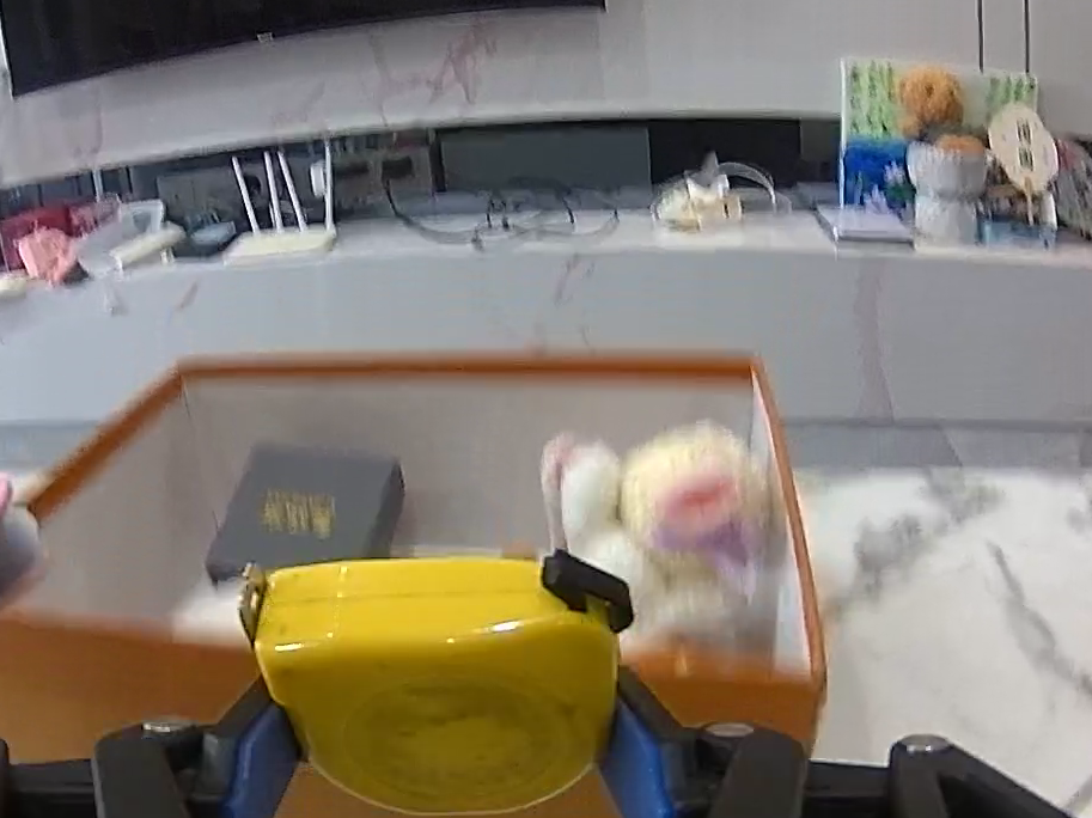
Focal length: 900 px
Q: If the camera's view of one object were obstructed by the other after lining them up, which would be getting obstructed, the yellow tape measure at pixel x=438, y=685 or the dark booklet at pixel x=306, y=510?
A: The dark booklet.
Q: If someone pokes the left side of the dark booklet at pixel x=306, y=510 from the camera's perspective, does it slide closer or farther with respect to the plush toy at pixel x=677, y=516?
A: Closer.
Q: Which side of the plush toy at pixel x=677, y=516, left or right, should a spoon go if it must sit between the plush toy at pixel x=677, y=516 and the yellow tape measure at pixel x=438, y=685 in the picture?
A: Left.
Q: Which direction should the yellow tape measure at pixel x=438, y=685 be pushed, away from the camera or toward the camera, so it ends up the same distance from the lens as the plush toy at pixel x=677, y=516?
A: Away from the camera.
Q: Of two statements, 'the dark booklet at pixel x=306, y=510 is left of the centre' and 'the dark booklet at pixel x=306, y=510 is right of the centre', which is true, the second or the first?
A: The first.
